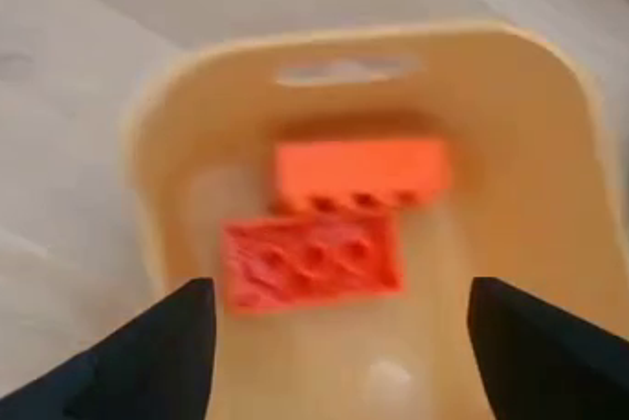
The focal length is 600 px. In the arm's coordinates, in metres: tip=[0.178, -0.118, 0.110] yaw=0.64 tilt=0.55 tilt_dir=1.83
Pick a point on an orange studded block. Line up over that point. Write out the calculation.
Orange studded block: at (305, 261)
Where the gripper would land: (257, 294)
Error right in the image ≈ 0.017 m
Error up in the image ≈ 0.011 m
Image right, in the arm's axes = (cos(yaw), sin(yaw)) = (cos(0.64), sin(0.64)) = (0.802, 0.597)
Image up, in the arm's axes = (-sin(yaw), cos(yaw)) = (-0.597, 0.802)
Move = error right × image right + error up × image up = 0.017 × (0.802, 0.597) + 0.011 × (-0.597, 0.802) = (0.007, 0.019) m
Target = tip + move = (0.178, -0.118) + (0.007, 0.019) = (0.185, -0.099) m
Distance to move = √(0.007² + 0.019²) = 0.02025 m
Lined up already (within 0.02 m)? 0.02025 ≥ 0.02, so no
